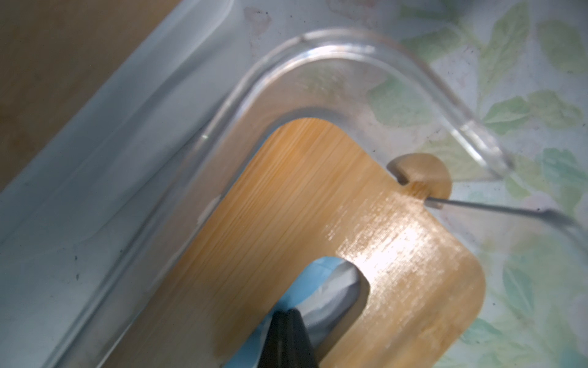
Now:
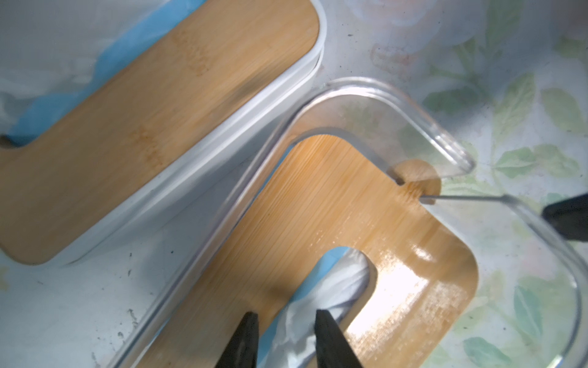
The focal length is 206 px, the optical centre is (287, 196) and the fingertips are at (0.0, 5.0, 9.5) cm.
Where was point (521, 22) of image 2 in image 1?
out of view
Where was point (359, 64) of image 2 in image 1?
[314, 12]
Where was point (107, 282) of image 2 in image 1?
[55, 289]
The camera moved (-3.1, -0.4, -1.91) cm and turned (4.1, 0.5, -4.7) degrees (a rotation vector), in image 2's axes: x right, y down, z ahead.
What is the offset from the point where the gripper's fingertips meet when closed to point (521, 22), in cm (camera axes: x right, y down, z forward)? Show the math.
In image 1: out of view, so can't triangulate
Depth ≈ 16.6 cm
Right of the camera ≈ 18.7 cm
Down from the camera ≈ -13.1 cm
Offset = (right, down, depth) − fingertips = (18.7, -13.1, 16.6) − (0.0, 5.0, 9.5) = (18.7, -18.1, 7.1) cm
Between the fingers? no
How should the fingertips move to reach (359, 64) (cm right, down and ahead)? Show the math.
In image 1: (314, 12)
Lens distortion: small
With the camera's turn undone = (314, 12) rotated by (-4.1, -0.5, 4.7) degrees = (324, 40)
Parallax in x = 324 − 359 = -35 px
Pixels from centre = 324 − 287 = 37 px
Depth = (focal length × move right − pixels from centre × move ahead) / parallax = (206 × (-3.1) − 37 × (-1.91)) / (-35) = (-638.6 − (-70.67)) / (-35) = -567.93 / (-35) = 16.2 cm
Right of the camera ≈ 5.7 cm
Down from the camera ≈ -9.7 cm
Offset = (right, down, depth) − fingertips = (5.7, -9.7, 16.2) − (0.0, 5.0, 9.5) = (5.7, -14.7, 6.7) cm
Between the fingers? no
